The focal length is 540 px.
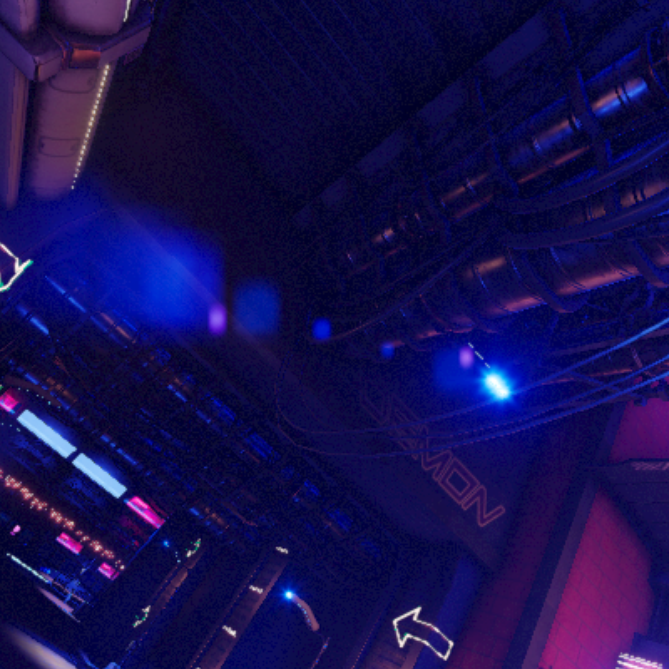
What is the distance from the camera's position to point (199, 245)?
473 inches

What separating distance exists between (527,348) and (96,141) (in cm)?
1226

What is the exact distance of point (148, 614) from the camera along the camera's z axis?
27452 mm

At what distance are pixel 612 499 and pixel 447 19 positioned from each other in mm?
12816

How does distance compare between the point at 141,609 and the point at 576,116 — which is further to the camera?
the point at 141,609

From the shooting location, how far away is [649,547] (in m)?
14.8

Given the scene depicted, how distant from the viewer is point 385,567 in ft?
55.4

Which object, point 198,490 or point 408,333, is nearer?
point 408,333

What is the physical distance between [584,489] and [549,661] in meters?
4.32

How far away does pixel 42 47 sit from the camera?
20.9 ft

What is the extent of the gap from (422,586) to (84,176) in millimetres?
13446

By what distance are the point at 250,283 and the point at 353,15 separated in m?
5.84

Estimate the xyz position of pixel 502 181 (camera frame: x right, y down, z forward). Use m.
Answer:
(2.61, -2.35, 8.16)

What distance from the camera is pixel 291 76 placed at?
1084cm

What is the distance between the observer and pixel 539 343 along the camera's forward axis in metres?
14.8

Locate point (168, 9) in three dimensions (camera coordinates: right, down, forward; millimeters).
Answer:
(-3167, -6245, 10542)

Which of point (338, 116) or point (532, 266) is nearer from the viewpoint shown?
point (532, 266)

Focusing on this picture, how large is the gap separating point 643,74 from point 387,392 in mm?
9256

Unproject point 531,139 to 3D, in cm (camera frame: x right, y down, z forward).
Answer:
(287, -282, 767)

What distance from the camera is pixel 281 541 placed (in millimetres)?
16343

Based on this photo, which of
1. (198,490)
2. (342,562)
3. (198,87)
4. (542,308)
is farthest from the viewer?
(198,490)

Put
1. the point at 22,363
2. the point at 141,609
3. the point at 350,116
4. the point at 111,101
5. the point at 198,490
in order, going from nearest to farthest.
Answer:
the point at 350,116, the point at 111,101, the point at 22,363, the point at 198,490, the point at 141,609

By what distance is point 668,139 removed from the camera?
18.5 feet
